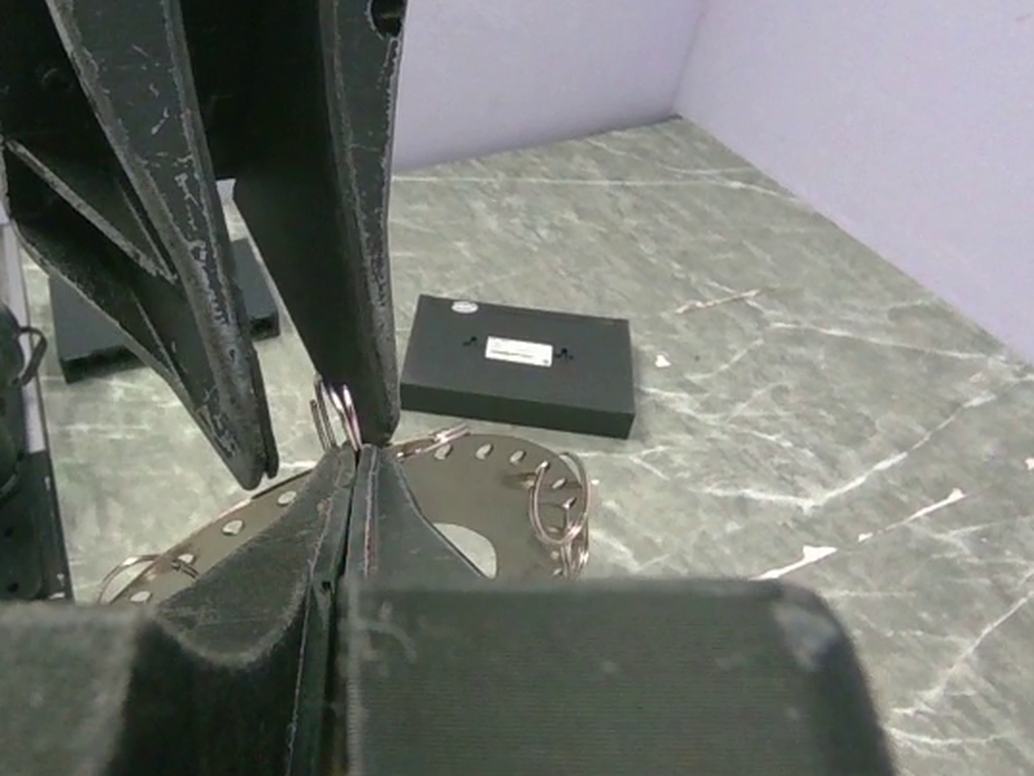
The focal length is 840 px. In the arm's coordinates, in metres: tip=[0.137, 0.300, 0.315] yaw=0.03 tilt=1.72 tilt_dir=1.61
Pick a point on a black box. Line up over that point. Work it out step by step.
Black box: pixel (508, 365)
Going straight down, the gripper lands: below the picture
Gap right in the picture ≈ 0.087 m
Gap up in the picture ≈ 0.339 m
Picture right, in the arm's axes = (cos(yaw), sin(yaw)) = (cos(0.03), sin(0.03)) = (1.000, 0.030)
Picture up, in the arm's axes = (-sin(yaw), cos(yaw)) = (-0.030, 1.000)
Move = gap right × picture right + gap up × picture up = 0.087 × (1.000, 0.030) + 0.339 × (-0.030, 1.000) = (0.077, 0.342) m
Target = tip + move = (0.137, 0.300) + (0.077, 0.342) = (0.214, 0.642) m
Length of the move = √(0.077² + 0.342²) = 0.351 m
Lined up to begin with (within 0.02 m)? 0.351 ≥ 0.02, so no
